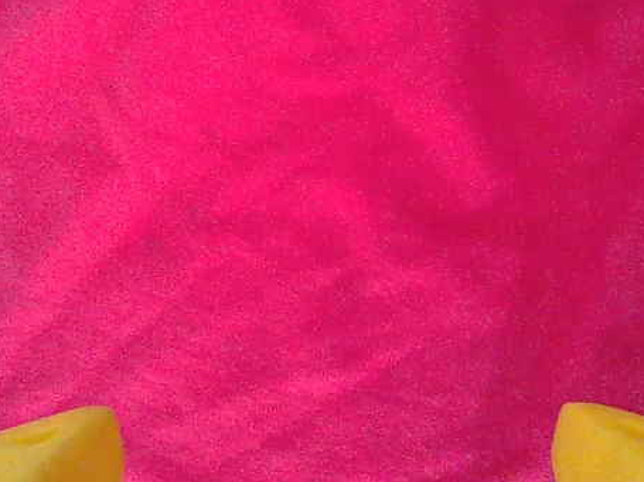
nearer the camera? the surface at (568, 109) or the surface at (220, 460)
surface at (568, 109)

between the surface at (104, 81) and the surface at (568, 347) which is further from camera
surface at (104, 81)

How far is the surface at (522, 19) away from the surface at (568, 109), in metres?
0.030

